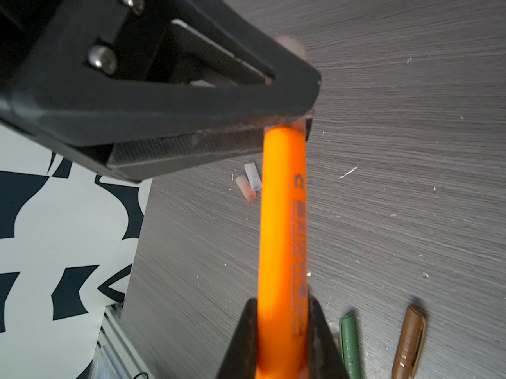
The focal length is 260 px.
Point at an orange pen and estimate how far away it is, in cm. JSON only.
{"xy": [283, 261], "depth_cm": 7.9}
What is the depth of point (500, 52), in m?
0.23
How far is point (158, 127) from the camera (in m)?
0.07
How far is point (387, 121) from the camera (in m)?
0.28
